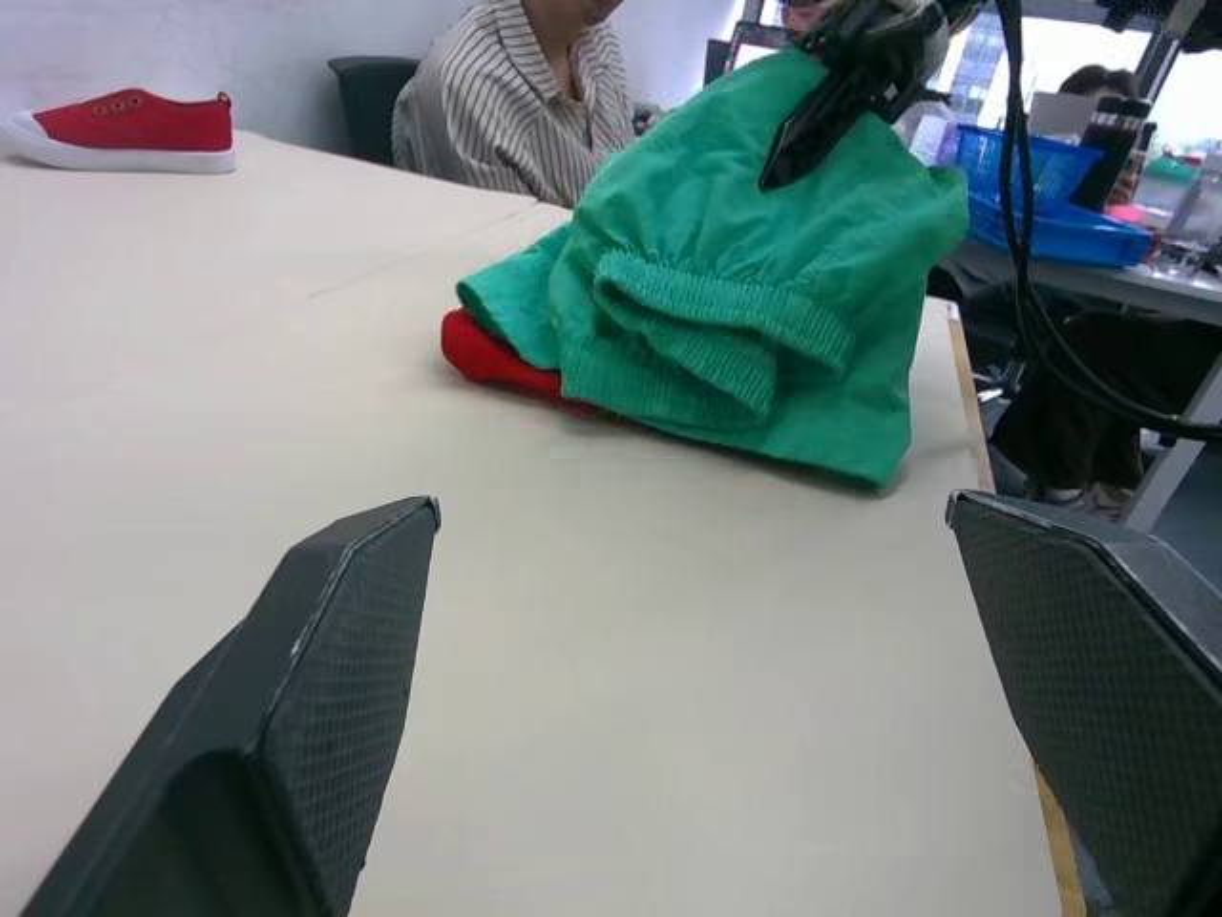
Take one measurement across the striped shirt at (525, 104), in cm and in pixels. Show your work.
Real size ≈ 32.8 cm
Edge pixels: (396, 104), (631, 104)
Size in pixels = 631 − 396 = 235 px
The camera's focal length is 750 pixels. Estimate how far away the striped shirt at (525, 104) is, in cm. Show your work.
Depth = focal length × real size / size in pixels = 750 × 32.8 / 235 = 104.7 cm
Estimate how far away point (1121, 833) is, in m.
0.07
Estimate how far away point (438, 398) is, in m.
0.36
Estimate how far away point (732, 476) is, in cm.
34.1
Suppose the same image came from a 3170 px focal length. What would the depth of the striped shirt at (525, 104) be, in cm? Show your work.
Depth = focal length × real size / size in pixels = 3170 × 32.8 / 235 = 442.5 cm
